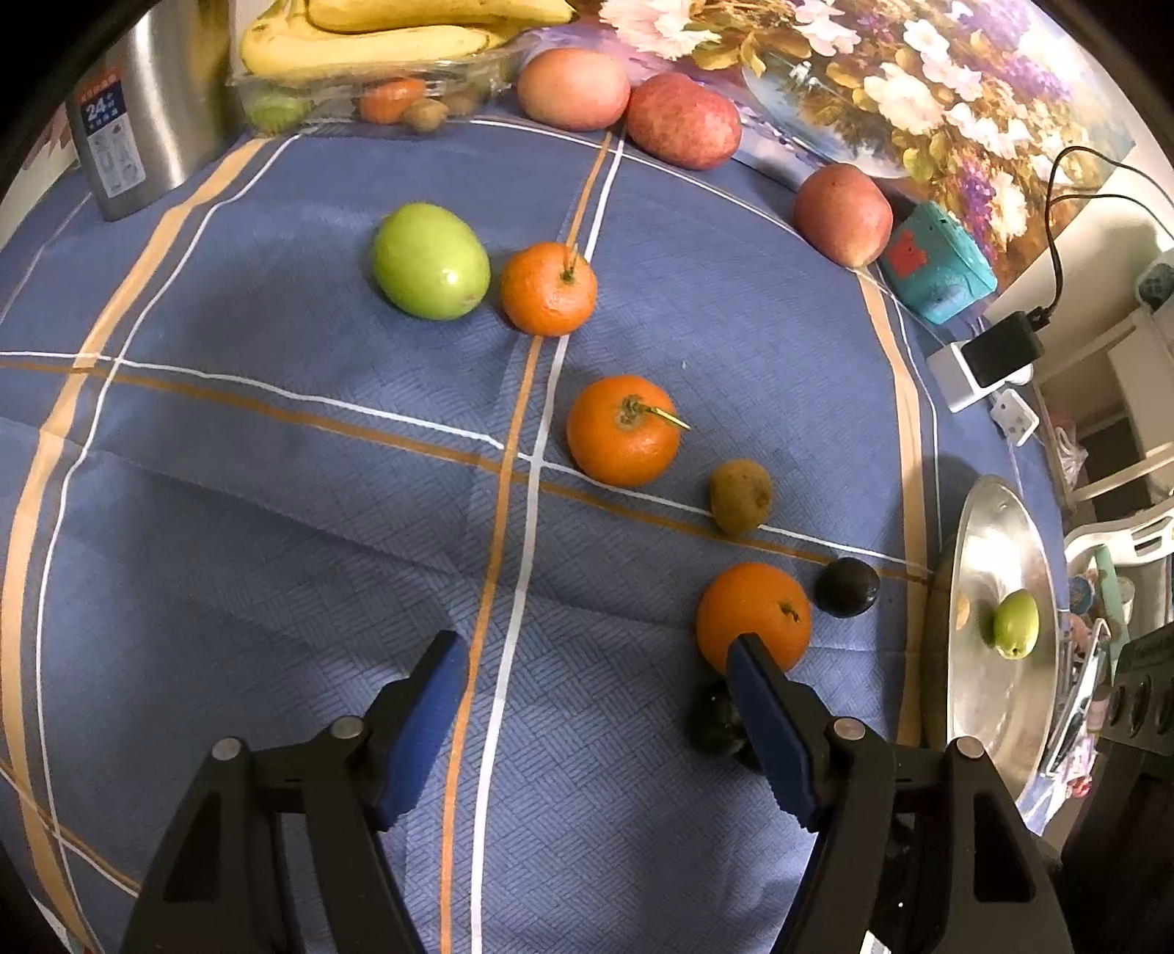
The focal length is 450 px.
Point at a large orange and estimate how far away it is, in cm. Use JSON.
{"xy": [752, 597], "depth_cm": 13.0}
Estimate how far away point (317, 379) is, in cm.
13.1
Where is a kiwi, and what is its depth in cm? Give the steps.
Location: (739, 488)
Endpoints: (741, 459), (741, 533)
Size in the image = 533 − 459 = 74 px
True size ≈ 2.6 cm
Distance from the camera = focal length × true size ÷ size in the image = 450 × 2.6 ÷ 74 = 15.8 cm
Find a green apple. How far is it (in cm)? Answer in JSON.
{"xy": [430, 263], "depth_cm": 12.7}
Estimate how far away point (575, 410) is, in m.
0.140
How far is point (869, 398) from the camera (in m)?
0.215
